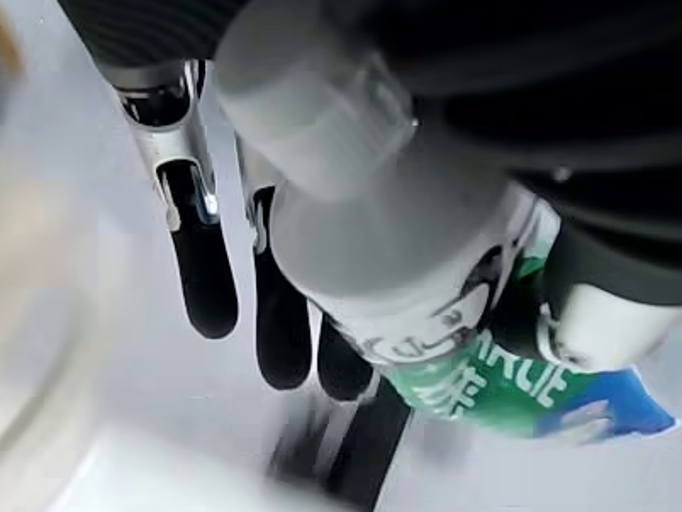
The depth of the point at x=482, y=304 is 3.9 in.
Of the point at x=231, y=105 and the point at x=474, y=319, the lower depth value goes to the point at x=231, y=105.
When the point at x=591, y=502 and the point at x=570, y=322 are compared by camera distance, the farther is the point at x=591, y=502.
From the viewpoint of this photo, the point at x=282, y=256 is 3.6 in away.
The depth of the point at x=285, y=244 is 3.5 in.
